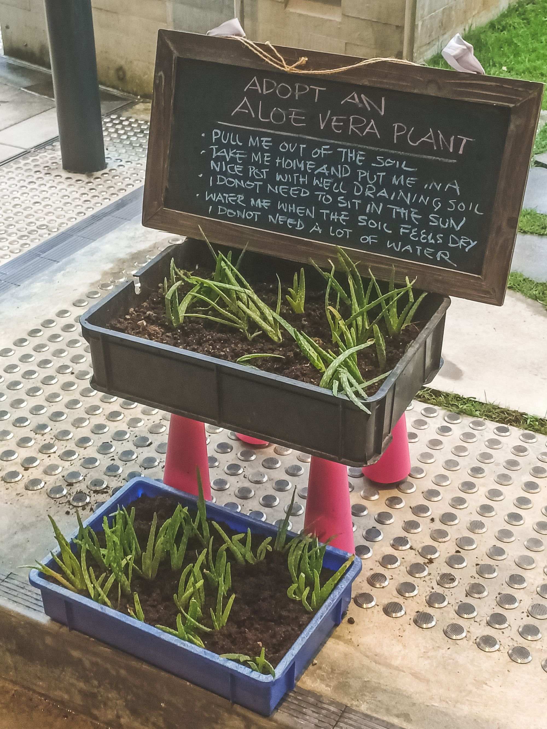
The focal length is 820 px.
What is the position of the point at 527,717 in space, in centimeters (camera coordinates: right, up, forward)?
(68, -95, 221)

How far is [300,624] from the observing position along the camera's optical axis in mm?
2230

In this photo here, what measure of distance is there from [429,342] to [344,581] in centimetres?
71

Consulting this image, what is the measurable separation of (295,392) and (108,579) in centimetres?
76

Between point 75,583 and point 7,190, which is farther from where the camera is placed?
point 7,190

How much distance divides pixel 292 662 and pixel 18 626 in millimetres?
895

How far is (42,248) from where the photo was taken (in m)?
4.73

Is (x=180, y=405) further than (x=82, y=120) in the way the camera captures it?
No

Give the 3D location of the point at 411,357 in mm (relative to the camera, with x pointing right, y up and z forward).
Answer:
(359, 17, 2150)

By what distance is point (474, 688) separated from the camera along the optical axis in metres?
2.29

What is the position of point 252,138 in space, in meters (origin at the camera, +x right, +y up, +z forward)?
(-0.06, 0.67, 2.46)

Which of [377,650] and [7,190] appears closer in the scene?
[377,650]

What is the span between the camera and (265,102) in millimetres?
2396

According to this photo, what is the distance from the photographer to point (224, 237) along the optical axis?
2559mm

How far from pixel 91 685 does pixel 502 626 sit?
1229mm

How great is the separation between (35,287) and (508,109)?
9.59 feet

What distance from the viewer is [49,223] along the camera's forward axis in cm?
501

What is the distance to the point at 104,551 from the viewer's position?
2.35 meters

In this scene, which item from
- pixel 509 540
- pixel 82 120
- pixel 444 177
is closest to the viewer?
pixel 444 177

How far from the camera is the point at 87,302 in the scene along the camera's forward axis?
13.7 ft

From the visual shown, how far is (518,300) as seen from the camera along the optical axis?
4.24 meters

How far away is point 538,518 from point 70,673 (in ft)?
5.31

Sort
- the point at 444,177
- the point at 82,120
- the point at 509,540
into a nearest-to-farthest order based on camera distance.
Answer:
the point at 444,177 → the point at 509,540 → the point at 82,120
